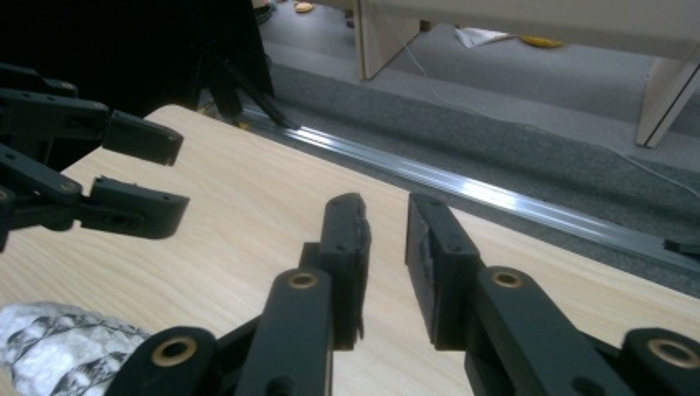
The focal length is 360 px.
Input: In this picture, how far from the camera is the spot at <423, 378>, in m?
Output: I'd say 0.291 metres.
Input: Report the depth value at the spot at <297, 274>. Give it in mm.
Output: 68 millimetres, roughly.
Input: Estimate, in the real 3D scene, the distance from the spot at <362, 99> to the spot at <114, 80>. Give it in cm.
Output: I get 97.4 centimetres.
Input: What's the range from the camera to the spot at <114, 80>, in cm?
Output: Approximately 113.6 centimetres.
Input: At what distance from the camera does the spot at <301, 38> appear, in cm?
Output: Roughly 215.0 centimetres.
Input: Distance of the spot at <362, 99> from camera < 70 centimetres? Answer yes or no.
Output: no
